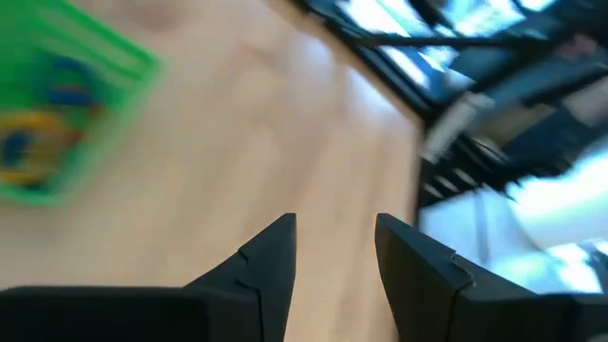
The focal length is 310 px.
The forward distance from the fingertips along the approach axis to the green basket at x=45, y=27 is 18.1 centimeters.
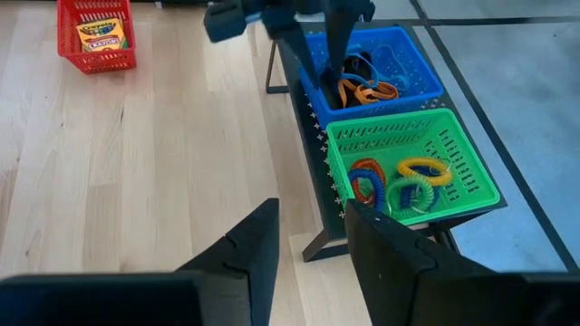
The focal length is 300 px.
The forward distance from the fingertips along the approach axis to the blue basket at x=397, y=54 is 31.0 centimeters.
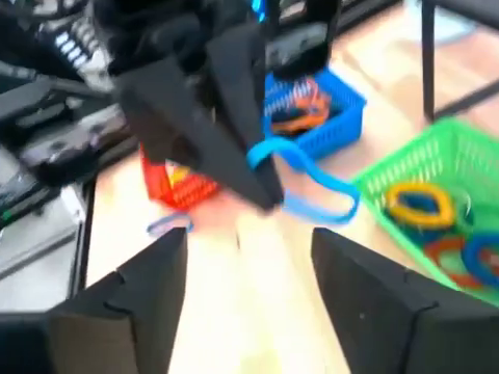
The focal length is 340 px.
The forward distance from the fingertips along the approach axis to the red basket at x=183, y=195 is 31.9 centimeters.
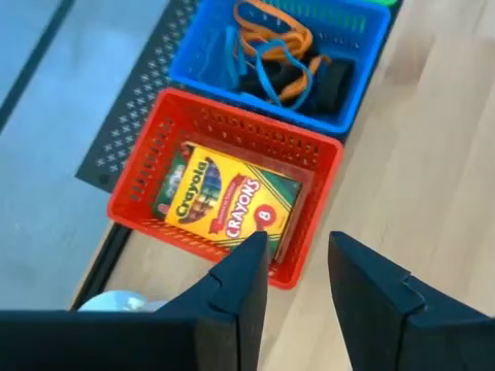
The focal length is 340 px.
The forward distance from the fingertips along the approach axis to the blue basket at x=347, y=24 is 22.0 centimeters.
